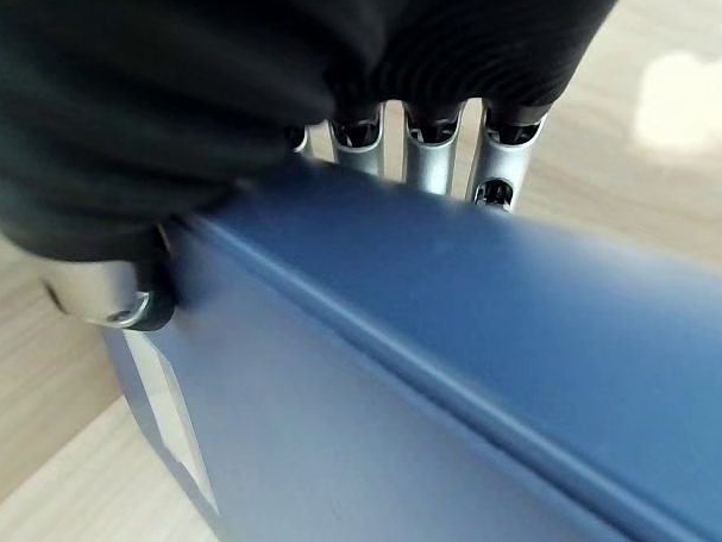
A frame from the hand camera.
> Compute the depth of the spot at column 449, row 62 in camera coordinates. [inches] Roughly is fine. Just the number.
3
> Is the spot at column 275, row 120 further back in the scene than the spot at column 579, row 431? (yes/no)
Yes.
> Please report the distance between the lens and the spot at column 224, row 259. [inches] Roughly is fine. Just the number.
3
> Does the spot at column 531, row 251 appear closer to the camera than the spot at column 221, row 533 in this picture? (yes/no)
Yes.
> Find the depth of the spot at column 129, row 276. [inches] Roughly is fine. Just the number.
3
> Please determine how far apart the spot at column 531, row 251 and the spot at column 129, row 276 are. [inches] Roughly is fine. Just the number.
3
> How far apart are the spot at column 221, row 533 and the spot at column 449, row 62 in real space, point to point? [inches] Roughly is fine. Just the number.
10
